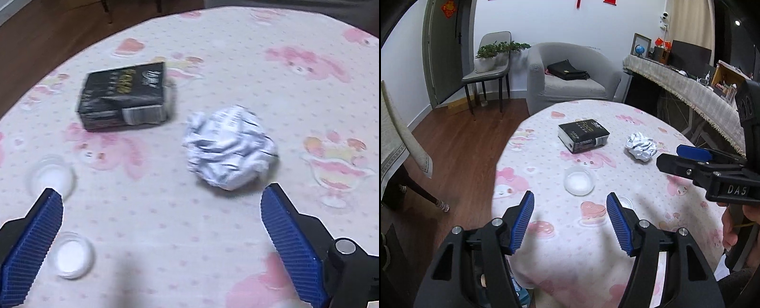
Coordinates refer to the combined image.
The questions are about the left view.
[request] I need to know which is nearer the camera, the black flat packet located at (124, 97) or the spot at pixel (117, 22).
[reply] black flat packet located at (124, 97)
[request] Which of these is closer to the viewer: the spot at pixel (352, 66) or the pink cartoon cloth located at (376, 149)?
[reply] pink cartoon cloth located at (376, 149)
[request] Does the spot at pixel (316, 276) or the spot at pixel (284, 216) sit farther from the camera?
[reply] spot at pixel (284, 216)
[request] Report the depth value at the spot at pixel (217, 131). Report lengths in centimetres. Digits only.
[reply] 17.6
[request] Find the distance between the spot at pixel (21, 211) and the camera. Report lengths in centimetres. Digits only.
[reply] 19.2
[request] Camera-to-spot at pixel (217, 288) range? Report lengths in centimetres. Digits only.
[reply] 15.3
